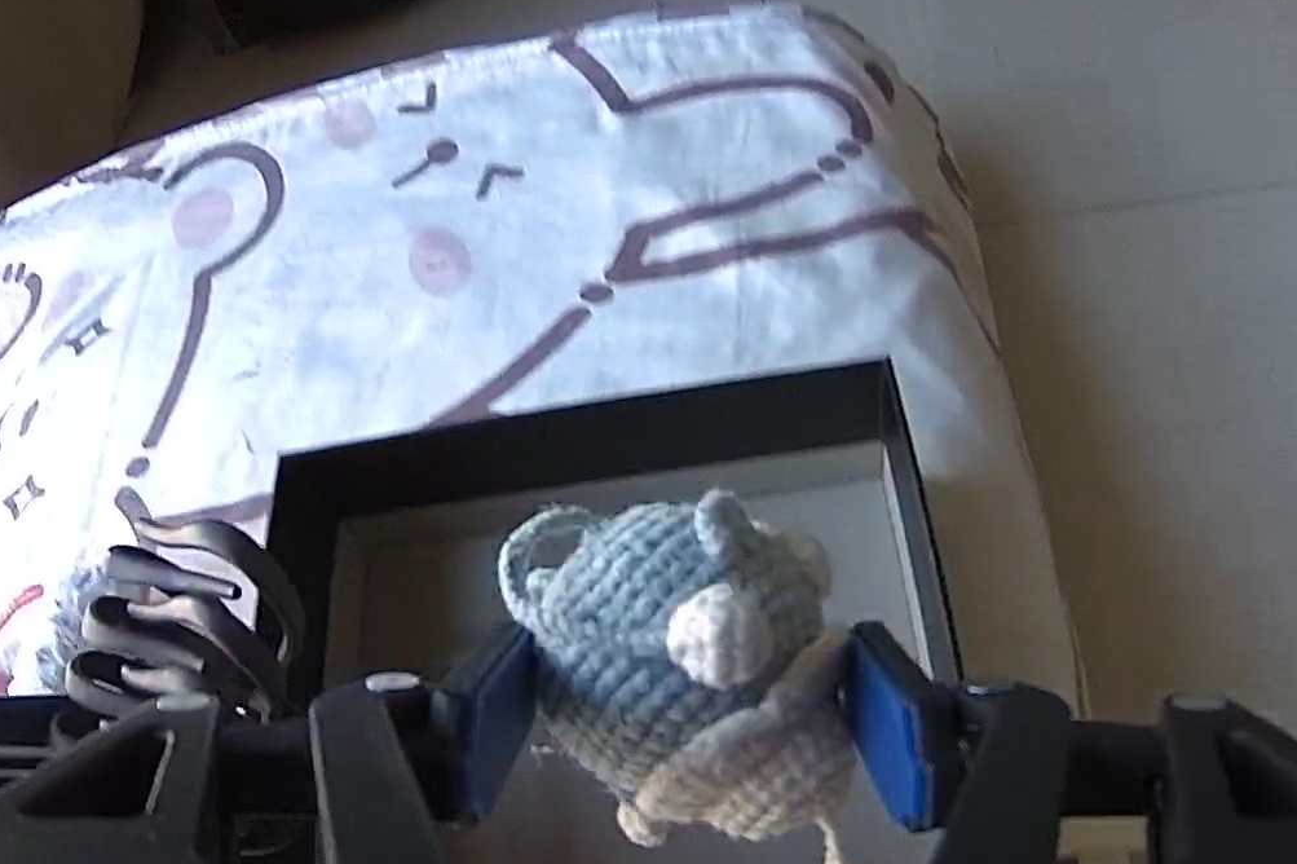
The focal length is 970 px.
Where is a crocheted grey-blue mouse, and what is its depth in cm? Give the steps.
Location: (688, 649)
Edge pixels: (543, 720), (838, 687)
Apparent size = √((838 − 543)² + (720 − 687)²) = 297 px
Physical size ≈ 4.0 cm
Distance from the camera = focal length × physical size ÷ apparent size = 970 × 4.0 ÷ 297 = 13.1 cm
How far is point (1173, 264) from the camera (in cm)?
57.0
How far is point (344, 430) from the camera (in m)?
0.38
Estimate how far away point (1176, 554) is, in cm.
46.7
